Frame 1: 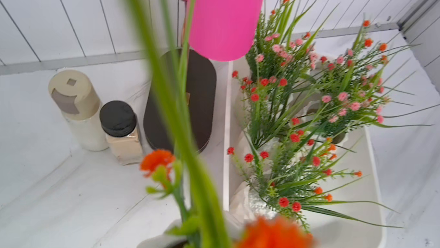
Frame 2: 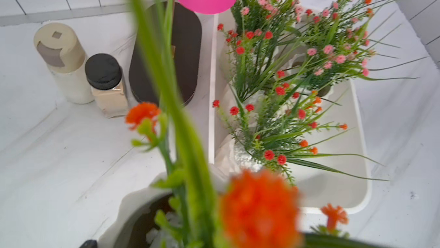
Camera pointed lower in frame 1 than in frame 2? No
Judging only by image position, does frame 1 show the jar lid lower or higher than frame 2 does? Lower
